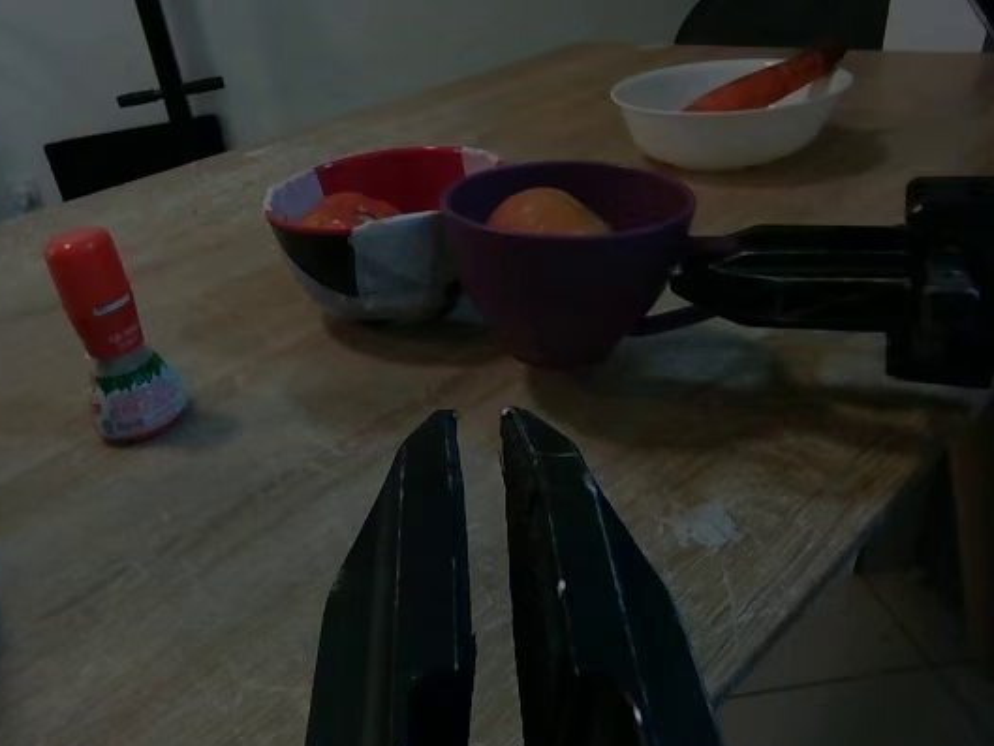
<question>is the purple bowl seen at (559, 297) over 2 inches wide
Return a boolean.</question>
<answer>True</answer>
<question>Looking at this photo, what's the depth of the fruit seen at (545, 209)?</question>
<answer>12.2 inches.</answer>
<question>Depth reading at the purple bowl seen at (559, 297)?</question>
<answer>11.1 inches.</answer>
